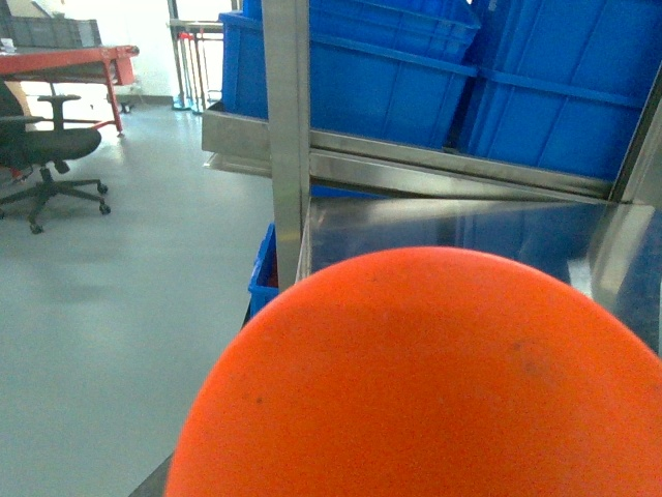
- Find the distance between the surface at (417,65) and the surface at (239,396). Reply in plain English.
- Looks like 80.7 centimeters.
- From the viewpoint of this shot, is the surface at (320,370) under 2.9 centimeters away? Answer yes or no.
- No
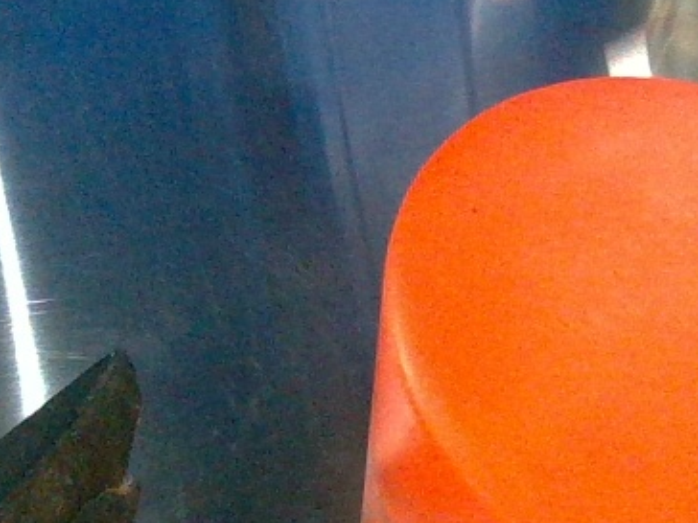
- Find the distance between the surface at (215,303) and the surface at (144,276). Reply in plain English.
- Looks like 1.7 centimeters.
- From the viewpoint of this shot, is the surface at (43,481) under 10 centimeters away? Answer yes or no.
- Yes
